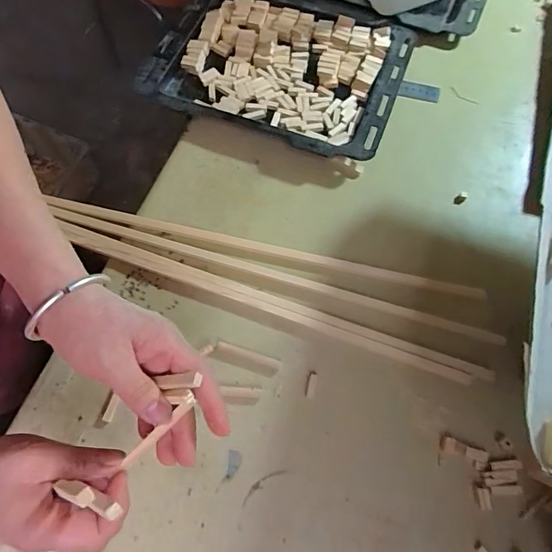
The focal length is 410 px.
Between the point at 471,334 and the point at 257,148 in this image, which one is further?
the point at 257,148

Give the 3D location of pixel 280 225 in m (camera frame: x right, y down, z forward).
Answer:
(0.006, -0.066, 0.533)

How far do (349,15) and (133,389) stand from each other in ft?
2.02

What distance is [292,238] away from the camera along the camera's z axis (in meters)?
0.52

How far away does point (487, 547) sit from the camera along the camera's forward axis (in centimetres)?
40.6

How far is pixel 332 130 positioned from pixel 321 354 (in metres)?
0.30

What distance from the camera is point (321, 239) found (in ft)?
1.71

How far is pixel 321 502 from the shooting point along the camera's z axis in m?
0.42

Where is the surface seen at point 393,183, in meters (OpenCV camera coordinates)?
(0.159, -0.126, 0.551)

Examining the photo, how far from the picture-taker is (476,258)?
0.50 meters

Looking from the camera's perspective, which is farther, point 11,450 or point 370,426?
point 370,426

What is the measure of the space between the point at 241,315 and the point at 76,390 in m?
0.20

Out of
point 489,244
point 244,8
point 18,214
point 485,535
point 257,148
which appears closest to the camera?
point 18,214

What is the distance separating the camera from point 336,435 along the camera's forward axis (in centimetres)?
44.5

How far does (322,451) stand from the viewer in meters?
0.44

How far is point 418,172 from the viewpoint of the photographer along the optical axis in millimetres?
555

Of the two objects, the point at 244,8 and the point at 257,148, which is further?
the point at 244,8

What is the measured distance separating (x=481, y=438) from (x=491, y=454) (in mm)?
18

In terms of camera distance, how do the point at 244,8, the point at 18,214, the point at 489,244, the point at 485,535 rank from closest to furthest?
the point at 18,214
the point at 485,535
the point at 489,244
the point at 244,8

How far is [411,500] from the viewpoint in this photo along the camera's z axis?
0.42 meters

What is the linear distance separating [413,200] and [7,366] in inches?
25.72

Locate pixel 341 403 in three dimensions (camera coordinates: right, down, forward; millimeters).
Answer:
(73, 143, 456)

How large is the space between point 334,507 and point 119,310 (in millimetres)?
300
